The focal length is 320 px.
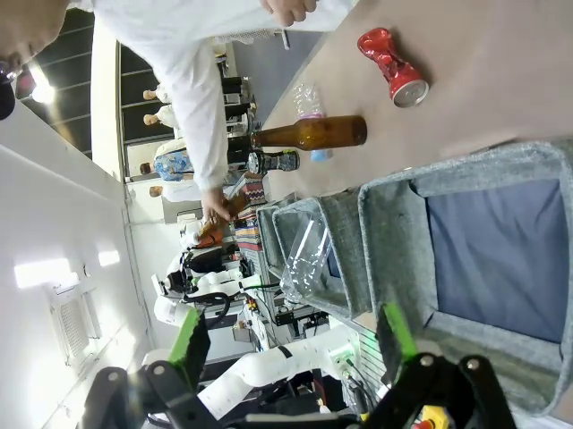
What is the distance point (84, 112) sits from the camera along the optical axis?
5074 millimetres

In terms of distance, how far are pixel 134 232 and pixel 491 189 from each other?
6.635m

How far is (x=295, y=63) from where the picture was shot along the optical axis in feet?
8.778

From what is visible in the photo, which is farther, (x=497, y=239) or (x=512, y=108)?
(x=497, y=239)

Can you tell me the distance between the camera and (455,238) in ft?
1.167

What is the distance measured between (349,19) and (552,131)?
0.408 meters

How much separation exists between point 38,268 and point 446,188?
297.1 cm

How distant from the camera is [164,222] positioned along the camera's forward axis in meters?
6.271

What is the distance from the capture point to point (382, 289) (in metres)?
0.417

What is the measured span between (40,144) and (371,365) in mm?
3364

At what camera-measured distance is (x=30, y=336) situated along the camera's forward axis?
1.738 m

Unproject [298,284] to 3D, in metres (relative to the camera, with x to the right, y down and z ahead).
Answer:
(0.028, 0.154, 0.756)

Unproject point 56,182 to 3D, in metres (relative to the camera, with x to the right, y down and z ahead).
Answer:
(-2.518, -0.414, 2.859)

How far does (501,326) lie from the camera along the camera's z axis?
0.295 metres

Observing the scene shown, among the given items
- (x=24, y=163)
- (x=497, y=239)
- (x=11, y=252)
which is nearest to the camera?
(x=497, y=239)

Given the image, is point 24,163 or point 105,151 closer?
point 24,163

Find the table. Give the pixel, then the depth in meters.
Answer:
(501, 80), 0.250 meters

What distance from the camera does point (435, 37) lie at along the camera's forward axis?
0.317 m

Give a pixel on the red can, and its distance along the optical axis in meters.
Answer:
(393, 65), 0.358 meters

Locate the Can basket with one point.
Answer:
(387, 222)
